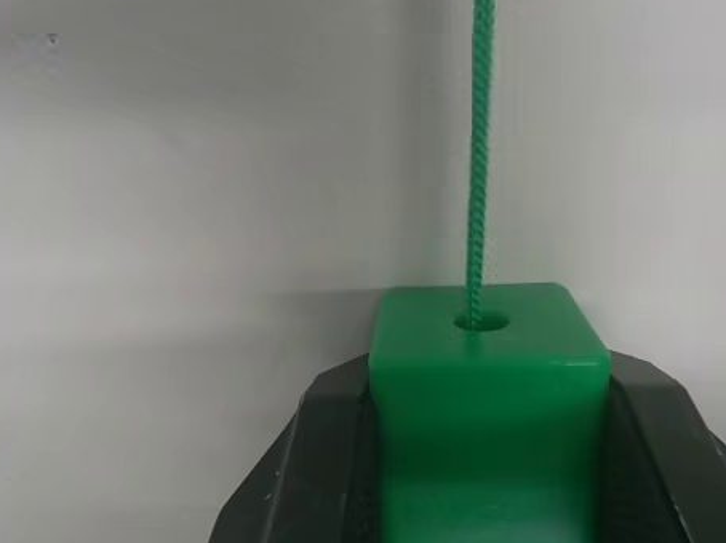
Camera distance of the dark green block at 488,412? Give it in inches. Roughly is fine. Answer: The dark green block at 488,412 lies at roughly 3 in from the camera.
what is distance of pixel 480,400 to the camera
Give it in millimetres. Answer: Along the camera's viewing axis, pixel 480,400 is 74 mm out.
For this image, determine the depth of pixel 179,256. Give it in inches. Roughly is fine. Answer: Pixel 179,256 has a depth from the camera of 4 in.
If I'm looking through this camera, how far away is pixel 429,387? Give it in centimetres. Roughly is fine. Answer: The range from the camera to pixel 429,387 is 7 cm.
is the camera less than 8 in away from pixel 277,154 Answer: Yes.
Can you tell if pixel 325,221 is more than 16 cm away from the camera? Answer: No.
